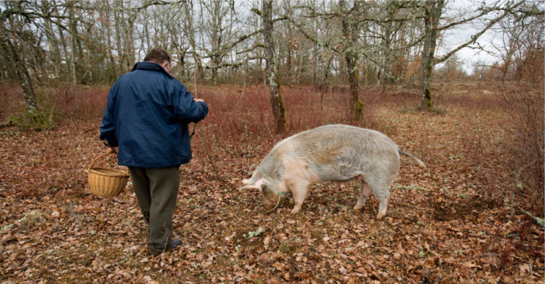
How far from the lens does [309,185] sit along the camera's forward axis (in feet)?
16.4

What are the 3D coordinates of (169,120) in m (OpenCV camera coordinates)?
(-1.23, -0.26, 3.35)

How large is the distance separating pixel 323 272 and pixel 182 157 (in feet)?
7.37

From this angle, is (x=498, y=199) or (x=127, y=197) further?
(x=127, y=197)

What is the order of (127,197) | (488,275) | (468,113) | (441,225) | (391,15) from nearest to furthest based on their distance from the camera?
(488,275) → (441,225) → (127,197) → (391,15) → (468,113)

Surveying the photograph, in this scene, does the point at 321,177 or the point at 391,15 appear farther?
the point at 391,15

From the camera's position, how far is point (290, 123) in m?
9.24

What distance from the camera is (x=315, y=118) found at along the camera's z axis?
32.5ft

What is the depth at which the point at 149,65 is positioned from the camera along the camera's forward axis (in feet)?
10.9

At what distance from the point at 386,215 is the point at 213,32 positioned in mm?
34171

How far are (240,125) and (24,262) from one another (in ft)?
22.1

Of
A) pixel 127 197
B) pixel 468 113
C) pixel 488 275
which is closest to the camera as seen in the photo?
pixel 488 275

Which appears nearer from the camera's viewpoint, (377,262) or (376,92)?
(377,262)

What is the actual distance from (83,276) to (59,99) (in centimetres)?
1162

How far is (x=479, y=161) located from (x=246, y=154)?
18.2 ft

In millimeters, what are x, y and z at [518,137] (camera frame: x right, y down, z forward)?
(4062, -70, 4605)

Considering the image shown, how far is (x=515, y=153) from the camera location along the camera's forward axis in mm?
5102

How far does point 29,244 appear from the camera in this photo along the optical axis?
3922 millimetres

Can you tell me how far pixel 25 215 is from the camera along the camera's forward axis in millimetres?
4496

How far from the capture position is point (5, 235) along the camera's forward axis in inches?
161

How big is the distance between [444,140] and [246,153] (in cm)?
670

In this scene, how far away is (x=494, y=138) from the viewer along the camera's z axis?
28.0 feet

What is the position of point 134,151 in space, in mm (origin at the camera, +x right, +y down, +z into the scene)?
(-1600, 112, 3240)
